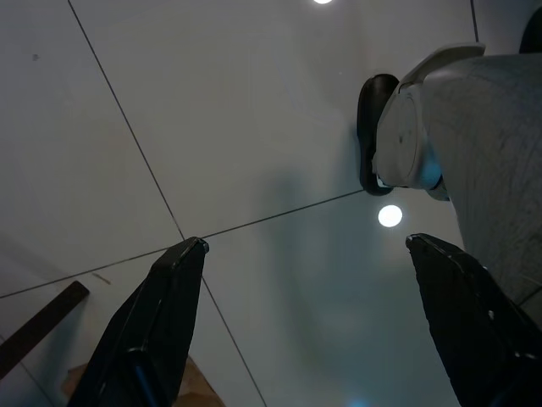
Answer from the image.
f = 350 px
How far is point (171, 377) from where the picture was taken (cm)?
7.8 cm

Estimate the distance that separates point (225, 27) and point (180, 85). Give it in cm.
11.4 cm

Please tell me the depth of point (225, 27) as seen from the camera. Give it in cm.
52.5 cm

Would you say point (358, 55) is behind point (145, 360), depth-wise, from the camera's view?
yes

